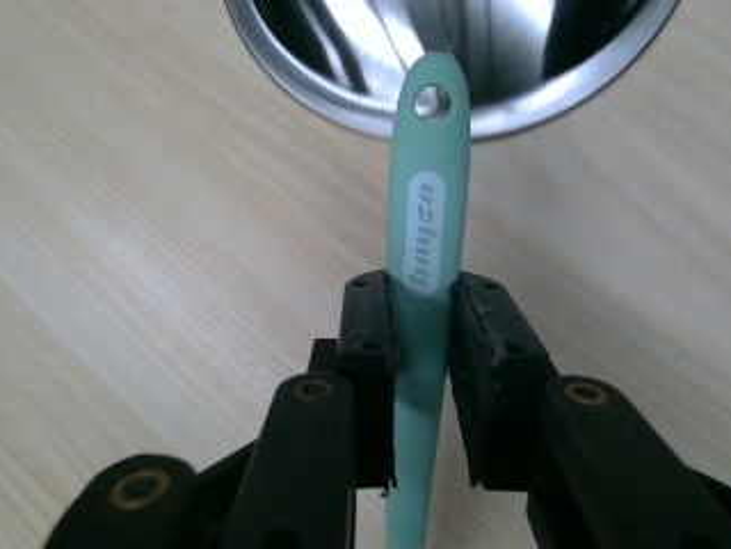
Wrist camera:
depth of the hanging stand at (528, 56)
I need it in centimetres.
14.1 centimeters.
Answer this for the image: the surface at (458, 186) closer to the camera than the surface at (332, 291)?
Yes.
The surface at (638, 417) or the mint-green plastic utensil handle at (426, 218), which one's closer?
The surface at (638, 417).
How far would I have to move to get from the hanging stand at (528, 56) to the mint-green plastic utensil handle at (426, 218) in a straight line? I need it in centimetres.
8.3 centimeters.
Which has the larger depth value, the surface at (572, 337) or the surface at (181, 124)?
The surface at (181, 124).
Please verify whether the lens is less than 40 centimeters from the surface at (65, 138).
Yes.
